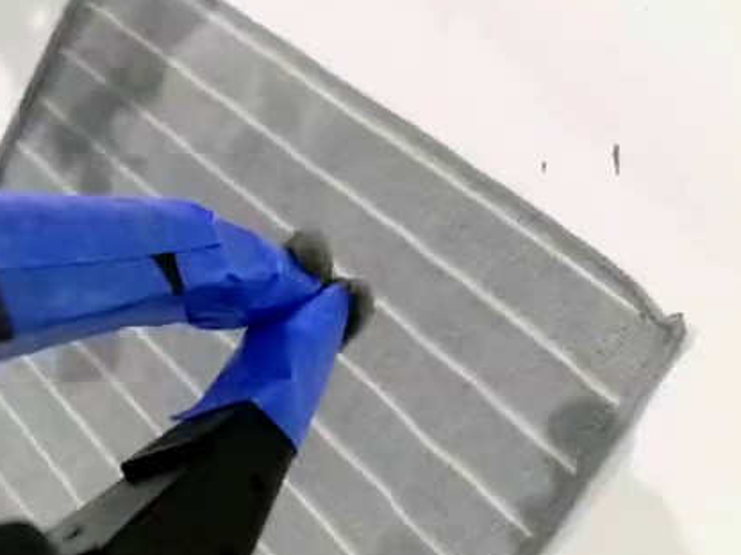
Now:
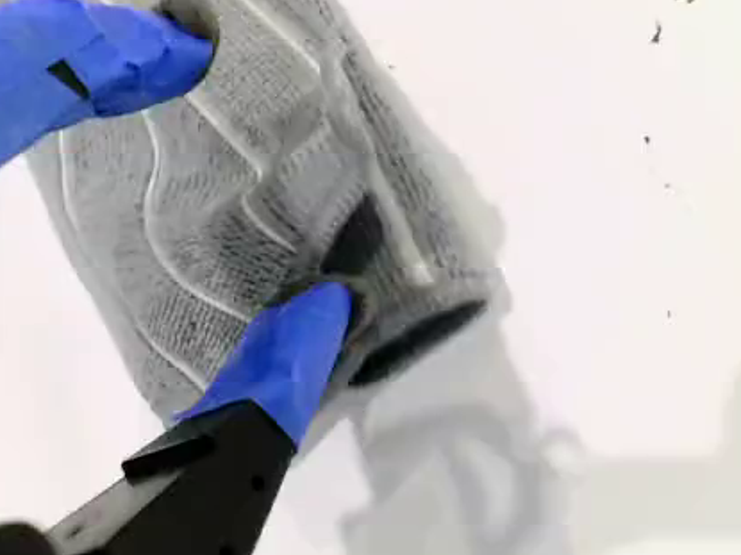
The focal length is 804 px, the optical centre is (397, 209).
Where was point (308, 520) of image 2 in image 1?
out of view
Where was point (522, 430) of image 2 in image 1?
out of view
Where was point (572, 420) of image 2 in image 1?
out of view
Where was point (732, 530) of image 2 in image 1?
out of view
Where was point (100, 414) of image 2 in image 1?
out of view
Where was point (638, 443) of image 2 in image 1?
out of view
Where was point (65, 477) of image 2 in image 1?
out of view
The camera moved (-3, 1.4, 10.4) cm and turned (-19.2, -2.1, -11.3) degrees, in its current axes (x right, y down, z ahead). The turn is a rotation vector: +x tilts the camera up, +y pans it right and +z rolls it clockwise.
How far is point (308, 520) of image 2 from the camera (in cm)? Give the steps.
In image 1: out of view, so can't triangulate
Depth by eye ≈ 22.1 cm
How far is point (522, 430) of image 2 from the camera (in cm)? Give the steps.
In image 1: out of view, so can't triangulate
Depth by eye ≈ 18.7 cm
